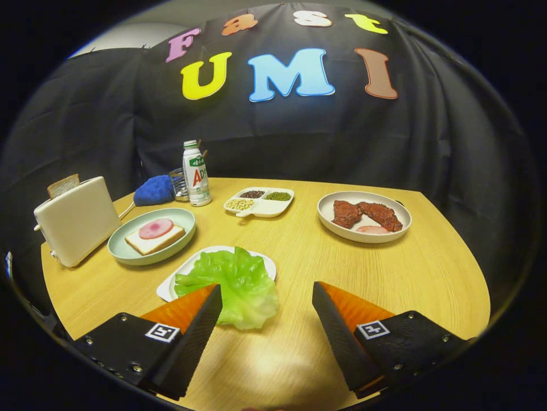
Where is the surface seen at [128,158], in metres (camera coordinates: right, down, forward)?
(-0.902, -0.352, 0.871)

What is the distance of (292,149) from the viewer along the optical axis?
0.716 m

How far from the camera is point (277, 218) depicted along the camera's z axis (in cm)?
39.8

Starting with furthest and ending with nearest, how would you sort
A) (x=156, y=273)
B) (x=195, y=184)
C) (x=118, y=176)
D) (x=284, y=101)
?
(x=118, y=176), (x=284, y=101), (x=195, y=184), (x=156, y=273)

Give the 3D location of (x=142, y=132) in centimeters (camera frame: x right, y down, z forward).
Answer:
(-85.3, -56.1, 90.9)

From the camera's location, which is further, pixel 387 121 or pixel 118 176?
pixel 118 176

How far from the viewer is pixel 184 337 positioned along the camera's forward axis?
6.1 centimetres

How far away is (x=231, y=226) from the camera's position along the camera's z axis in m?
0.376

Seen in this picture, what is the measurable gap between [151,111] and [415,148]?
1.412 m

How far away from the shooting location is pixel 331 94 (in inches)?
21.71

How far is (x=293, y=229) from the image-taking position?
14.07 inches

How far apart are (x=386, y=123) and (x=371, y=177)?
0.833 feet

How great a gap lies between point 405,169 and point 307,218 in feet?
1.687

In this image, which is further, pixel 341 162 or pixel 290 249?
pixel 341 162

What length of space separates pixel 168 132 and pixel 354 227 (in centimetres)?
106.8

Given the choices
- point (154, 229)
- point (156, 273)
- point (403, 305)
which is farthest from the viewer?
point (154, 229)

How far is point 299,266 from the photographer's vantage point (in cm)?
25.7

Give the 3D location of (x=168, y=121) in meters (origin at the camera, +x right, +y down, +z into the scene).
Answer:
(-0.597, -0.560, 0.846)

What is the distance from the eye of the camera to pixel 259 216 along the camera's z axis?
40.4cm

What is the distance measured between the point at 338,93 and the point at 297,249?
642mm

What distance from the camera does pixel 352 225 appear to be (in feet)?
1.093

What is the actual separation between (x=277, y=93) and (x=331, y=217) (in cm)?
61.0

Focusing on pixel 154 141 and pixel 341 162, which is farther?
pixel 154 141
